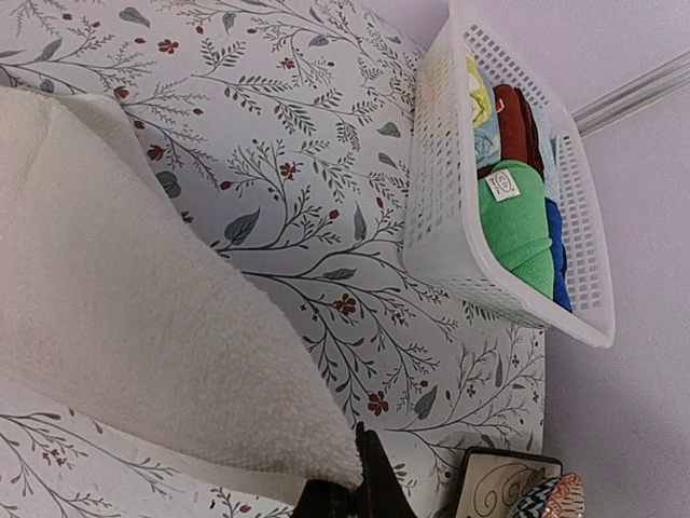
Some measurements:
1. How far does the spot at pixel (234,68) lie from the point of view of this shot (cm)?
approximately 26.0 centimetres
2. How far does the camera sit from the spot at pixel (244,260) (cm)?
approximately 22.5 centimetres
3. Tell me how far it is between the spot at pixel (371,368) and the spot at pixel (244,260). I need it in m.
approximately 0.117 metres
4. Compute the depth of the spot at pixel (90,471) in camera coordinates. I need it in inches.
approximately 5.4 inches
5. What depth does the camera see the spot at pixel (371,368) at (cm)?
approximately 25.5 centimetres
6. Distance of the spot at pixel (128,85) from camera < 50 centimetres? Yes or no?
yes
